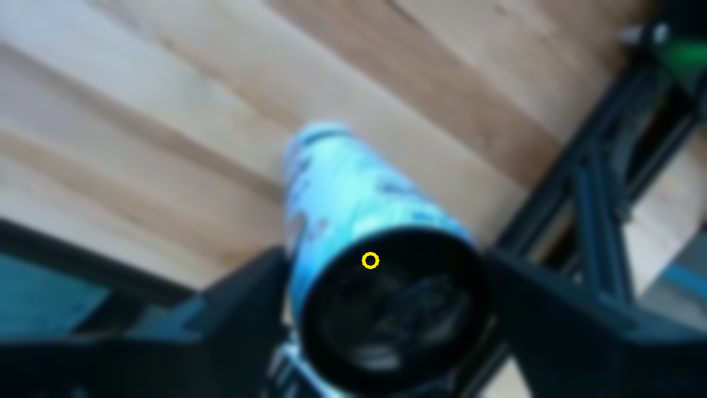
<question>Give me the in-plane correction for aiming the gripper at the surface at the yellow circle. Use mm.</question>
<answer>8 mm left and 9 mm up</answer>
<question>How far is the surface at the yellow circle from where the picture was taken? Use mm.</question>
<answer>93 mm</answer>
